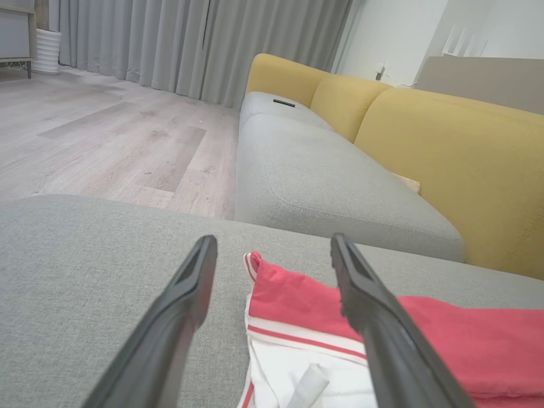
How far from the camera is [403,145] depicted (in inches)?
47.18

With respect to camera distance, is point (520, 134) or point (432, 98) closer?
point (520, 134)

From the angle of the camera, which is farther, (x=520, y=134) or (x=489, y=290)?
(x=520, y=134)

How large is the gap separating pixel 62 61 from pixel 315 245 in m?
4.022

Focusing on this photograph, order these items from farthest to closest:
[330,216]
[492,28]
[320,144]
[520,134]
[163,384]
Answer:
[492,28] > [320,144] > [520,134] > [330,216] > [163,384]

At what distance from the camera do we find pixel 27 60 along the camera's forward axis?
2.203 meters

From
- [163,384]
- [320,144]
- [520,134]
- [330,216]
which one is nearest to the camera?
[163,384]

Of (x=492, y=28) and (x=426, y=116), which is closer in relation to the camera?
(x=426, y=116)

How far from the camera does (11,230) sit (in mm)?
288

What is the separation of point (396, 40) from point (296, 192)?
6.597 ft

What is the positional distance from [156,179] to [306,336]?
1.215m

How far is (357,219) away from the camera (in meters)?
0.652

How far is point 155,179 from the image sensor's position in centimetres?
130.2

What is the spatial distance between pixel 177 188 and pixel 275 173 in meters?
0.678

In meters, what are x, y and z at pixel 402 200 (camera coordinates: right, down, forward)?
(0.352, -0.009, 0.778)

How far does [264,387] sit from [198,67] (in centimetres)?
369.8

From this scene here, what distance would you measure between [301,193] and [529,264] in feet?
1.946

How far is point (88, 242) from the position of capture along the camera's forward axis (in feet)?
0.965

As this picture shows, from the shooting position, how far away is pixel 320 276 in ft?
1.108

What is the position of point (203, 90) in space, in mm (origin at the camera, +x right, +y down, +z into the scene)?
(-814, -1347, 3483)

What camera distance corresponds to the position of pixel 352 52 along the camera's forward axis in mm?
2883

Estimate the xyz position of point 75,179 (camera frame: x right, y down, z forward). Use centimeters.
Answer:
(-76.3, -9.5, 111.1)

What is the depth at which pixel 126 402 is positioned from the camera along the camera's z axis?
0.052 m
